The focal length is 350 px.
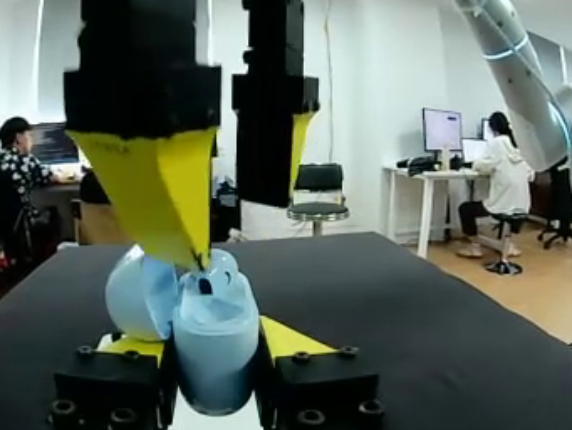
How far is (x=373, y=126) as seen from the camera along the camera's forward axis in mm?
2866

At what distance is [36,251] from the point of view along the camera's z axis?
5.590 feet

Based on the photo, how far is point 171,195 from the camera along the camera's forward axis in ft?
0.209

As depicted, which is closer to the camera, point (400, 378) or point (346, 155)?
point (400, 378)

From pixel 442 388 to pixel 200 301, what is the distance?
0.276 meters

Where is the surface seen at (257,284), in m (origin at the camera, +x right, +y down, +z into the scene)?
(-0.039, 0.100, 0.503)

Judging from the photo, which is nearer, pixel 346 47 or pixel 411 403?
pixel 411 403

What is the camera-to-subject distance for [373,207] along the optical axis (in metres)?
2.969

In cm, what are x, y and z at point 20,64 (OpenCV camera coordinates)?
(-224.1, -129.5, 221.0)

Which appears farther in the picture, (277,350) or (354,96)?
(354,96)

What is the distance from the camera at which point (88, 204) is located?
1.442 m

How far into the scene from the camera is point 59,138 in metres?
2.282

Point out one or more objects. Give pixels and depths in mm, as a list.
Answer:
- light-blue earbud case (210, 318): 92 mm

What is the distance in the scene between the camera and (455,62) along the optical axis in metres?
2.947

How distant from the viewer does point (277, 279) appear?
1.733ft

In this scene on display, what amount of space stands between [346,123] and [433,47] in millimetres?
1168

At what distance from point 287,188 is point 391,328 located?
0.321 meters

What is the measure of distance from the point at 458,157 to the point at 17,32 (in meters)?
3.968
